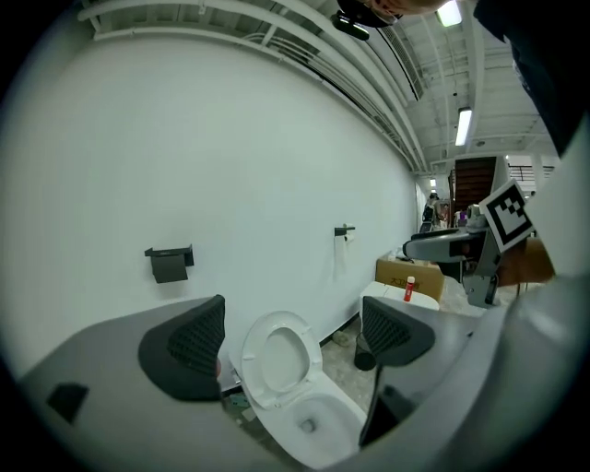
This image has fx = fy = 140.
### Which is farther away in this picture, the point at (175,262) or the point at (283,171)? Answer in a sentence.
When the point at (175,262) and the point at (283,171) are compared by camera distance, the farther is the point at (283,171).

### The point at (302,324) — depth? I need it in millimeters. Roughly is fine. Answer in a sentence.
The point at (302,324) has a depth from the camera of 551mm.

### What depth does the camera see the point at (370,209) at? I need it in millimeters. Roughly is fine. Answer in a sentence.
From where the picture was taken, the point at (370,209) is about 1452mm away.

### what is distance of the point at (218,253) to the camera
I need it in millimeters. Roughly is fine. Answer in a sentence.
In camera coordinates, the point at (218,253) has a depth of 604mm.

